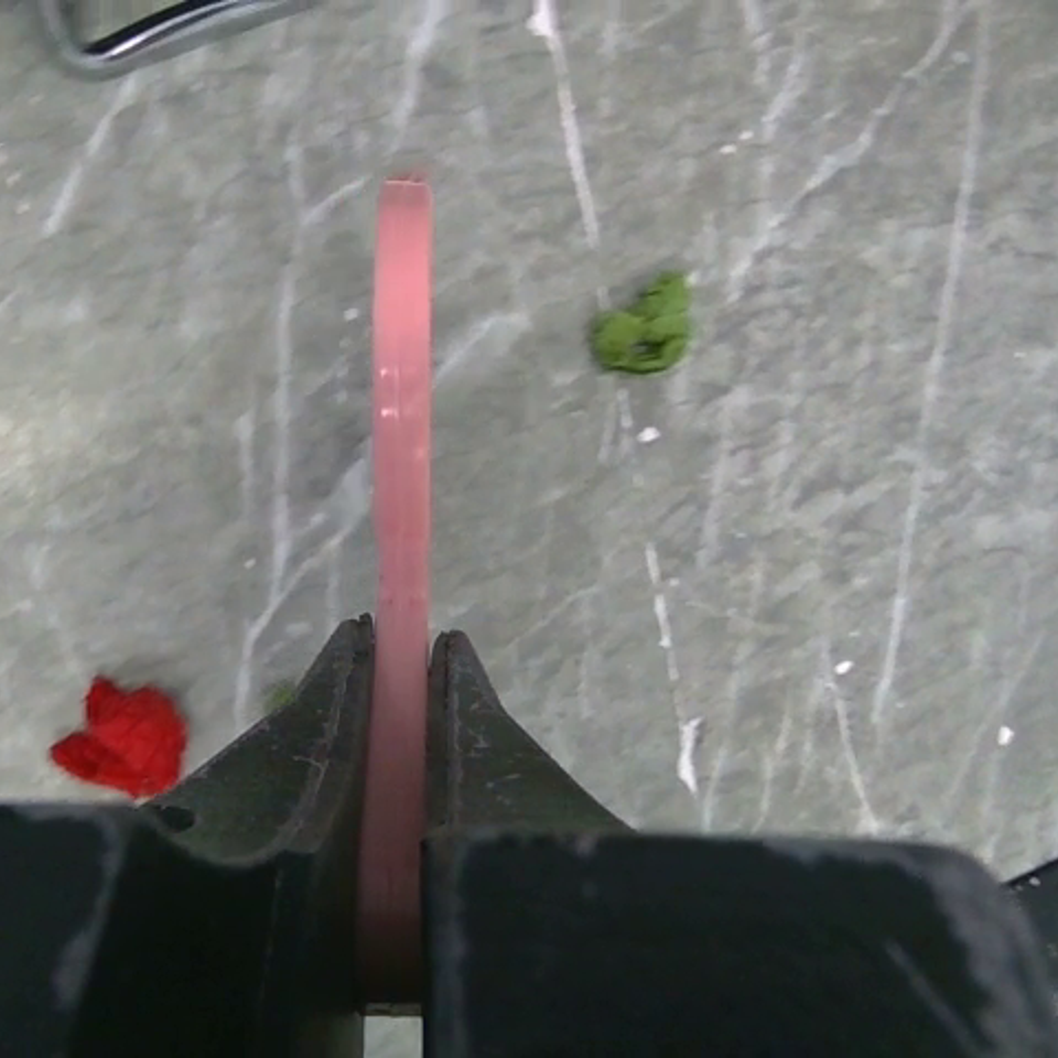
> Tell me the width of the green scrap at (638, 336) in the real world.
2.8 cm
> How long is it, the green scrap at (638, 336)?
3.9 cm
> between the red scrap at (120, 754) and the green scrap at (638, 336) which is further from camera
the green scrap
